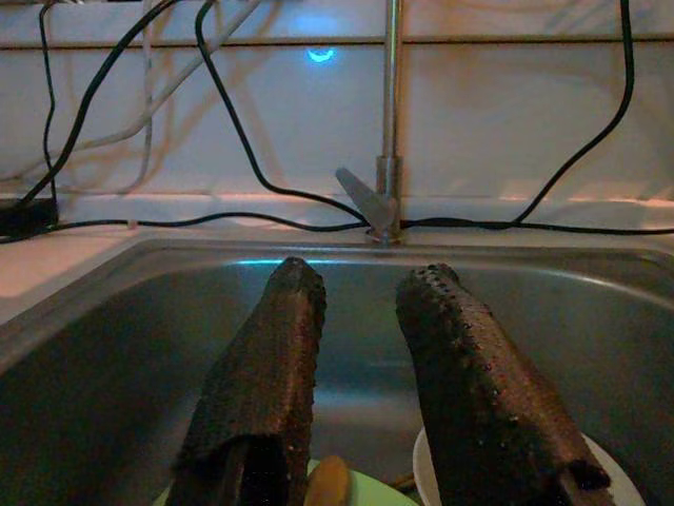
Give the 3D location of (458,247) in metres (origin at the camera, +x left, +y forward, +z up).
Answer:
(-0.127, 0.431, 0.000)

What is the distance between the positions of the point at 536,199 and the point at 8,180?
2.003 ft

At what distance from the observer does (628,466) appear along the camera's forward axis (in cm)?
33.1

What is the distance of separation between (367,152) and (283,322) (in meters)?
0.408

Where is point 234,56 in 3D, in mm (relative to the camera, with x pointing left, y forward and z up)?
(106, 441, 201)

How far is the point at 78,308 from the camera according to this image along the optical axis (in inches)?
12.44

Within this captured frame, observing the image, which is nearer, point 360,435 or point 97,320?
point 97,320

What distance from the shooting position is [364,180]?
1.553 ft

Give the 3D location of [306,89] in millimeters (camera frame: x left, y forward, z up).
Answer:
(30, 445, 168)

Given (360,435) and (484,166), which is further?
(484,166)

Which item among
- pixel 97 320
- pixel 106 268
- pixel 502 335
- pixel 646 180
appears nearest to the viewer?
pixel 502 335

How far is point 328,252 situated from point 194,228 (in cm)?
17.2

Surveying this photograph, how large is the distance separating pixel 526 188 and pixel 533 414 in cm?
46.1

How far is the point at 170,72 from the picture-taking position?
1.464ft

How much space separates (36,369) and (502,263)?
0.382 m

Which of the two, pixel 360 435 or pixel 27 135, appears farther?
pixel 27 135

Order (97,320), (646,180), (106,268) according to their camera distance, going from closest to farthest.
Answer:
(97,320) → (106,268) → (646,180)

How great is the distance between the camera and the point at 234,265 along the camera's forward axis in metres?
0.413

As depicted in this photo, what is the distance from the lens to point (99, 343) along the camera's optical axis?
323 mm

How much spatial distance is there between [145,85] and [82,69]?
79 mm

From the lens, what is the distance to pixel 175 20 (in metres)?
0.413

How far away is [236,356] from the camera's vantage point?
6.7cm

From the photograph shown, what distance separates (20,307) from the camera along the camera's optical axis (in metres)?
0.318
